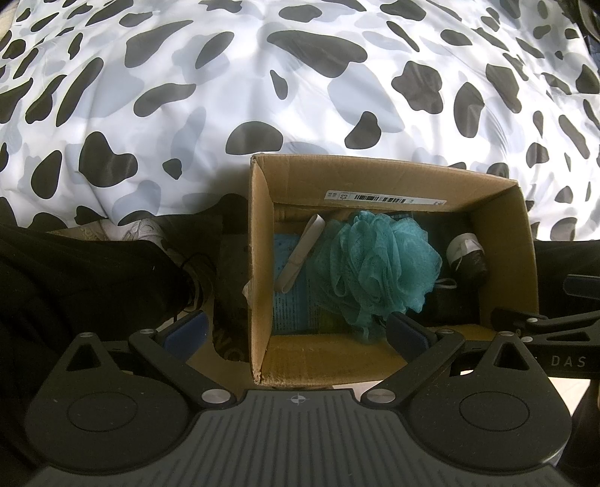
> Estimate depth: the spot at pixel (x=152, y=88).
0.210 meters.
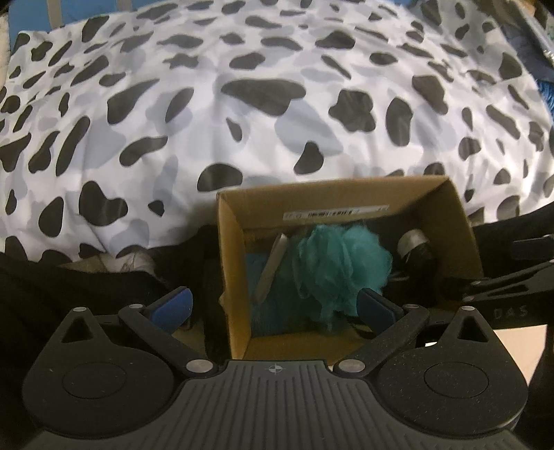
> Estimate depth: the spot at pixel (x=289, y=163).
0.279 meters.
